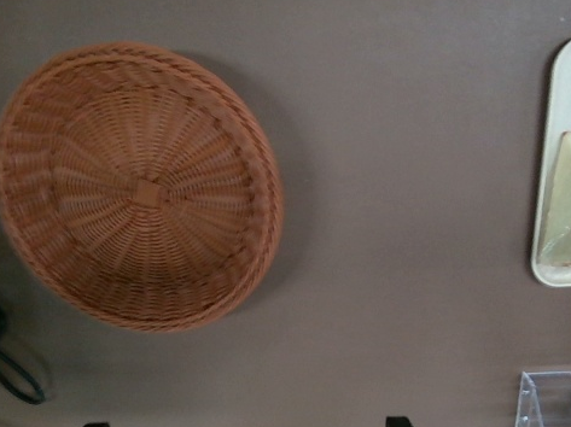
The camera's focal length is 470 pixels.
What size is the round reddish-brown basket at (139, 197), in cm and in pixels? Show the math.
Real span ≈ 28.9 cm
Edges: (29, 77), (247, 295)
Span in pixels = √((247 - 29)² + (295 - 77)²) = 308 px
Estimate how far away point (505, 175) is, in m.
0.503
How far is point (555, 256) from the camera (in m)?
0.523
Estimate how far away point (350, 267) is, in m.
0.545
